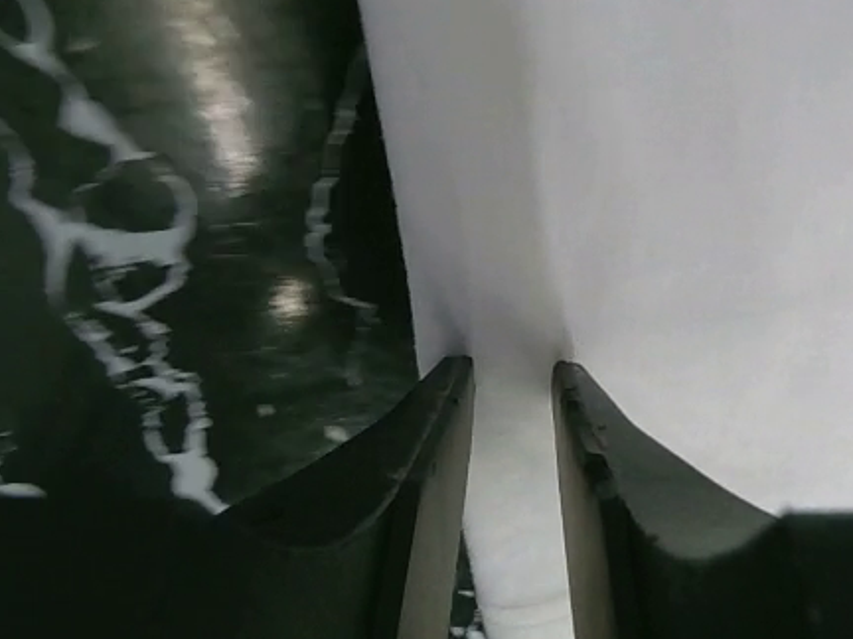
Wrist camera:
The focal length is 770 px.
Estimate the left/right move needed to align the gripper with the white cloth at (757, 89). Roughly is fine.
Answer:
right 4 cm
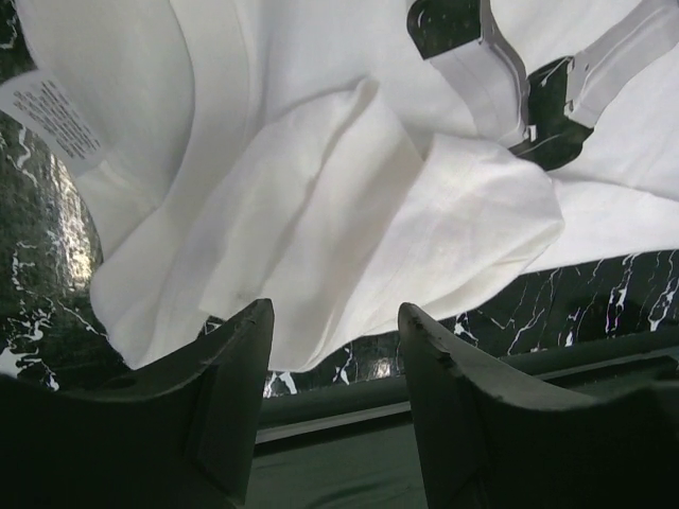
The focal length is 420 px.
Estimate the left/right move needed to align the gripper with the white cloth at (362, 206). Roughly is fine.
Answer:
right 1 cm
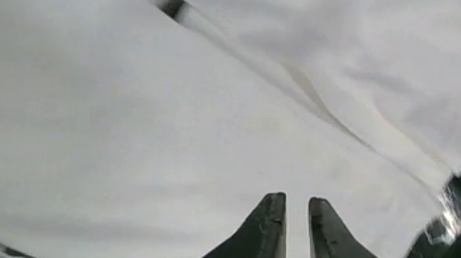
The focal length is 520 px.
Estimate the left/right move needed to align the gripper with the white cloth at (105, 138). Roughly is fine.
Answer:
left 9 cm
